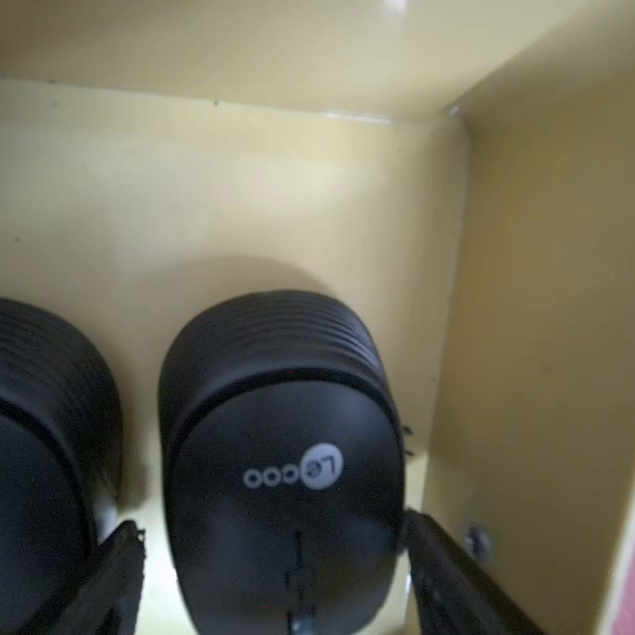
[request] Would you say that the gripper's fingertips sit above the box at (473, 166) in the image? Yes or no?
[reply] no
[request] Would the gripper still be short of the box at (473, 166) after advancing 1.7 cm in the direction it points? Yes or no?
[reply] yes
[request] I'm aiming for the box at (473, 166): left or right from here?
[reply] right
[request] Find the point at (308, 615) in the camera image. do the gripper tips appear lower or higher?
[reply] higher
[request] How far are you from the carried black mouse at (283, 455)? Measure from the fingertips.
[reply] approx. 3.0 cm
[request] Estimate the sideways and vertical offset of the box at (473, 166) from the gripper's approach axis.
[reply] 5.1 cm to the right and 8.1 cm up
